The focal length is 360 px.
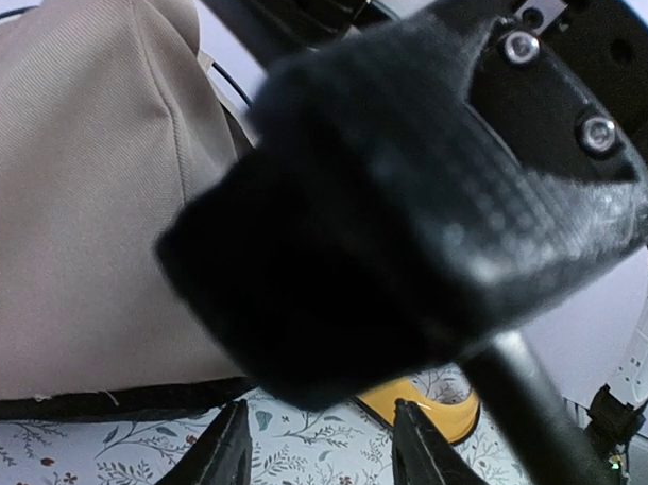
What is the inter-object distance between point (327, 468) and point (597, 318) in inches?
23.59

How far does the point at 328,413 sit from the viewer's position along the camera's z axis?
0.41 metres

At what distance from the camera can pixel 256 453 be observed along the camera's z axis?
1.043 feet

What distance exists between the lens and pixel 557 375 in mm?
611

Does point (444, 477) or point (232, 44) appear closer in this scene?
point (444, 477)

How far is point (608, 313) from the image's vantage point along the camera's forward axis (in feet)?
1.84

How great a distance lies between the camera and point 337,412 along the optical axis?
16.45 inches

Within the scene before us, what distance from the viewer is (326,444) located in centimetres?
36.1

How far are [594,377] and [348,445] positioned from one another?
571mm

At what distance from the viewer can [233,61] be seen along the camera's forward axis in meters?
0.58

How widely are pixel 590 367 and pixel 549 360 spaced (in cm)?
9.6

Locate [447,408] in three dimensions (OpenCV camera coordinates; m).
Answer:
(0.156, 0.209, 0.407)

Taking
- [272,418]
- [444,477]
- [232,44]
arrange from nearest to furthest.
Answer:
[444,477]
[272,418]
[232,44]

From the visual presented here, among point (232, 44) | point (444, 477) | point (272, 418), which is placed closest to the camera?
point (444, 477)

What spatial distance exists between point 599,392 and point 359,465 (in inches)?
14.24

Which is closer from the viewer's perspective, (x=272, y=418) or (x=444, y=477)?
(x=444, y=477)

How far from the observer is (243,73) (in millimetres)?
608

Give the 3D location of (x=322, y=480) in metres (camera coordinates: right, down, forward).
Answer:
(-0.001, 0.238, 0.309)

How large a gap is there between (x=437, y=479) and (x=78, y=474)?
0.31m

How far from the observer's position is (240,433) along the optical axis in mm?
87

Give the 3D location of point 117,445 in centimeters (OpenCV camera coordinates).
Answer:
(-18.9, 18.8, 26.0)

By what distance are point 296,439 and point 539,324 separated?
0.54 metres
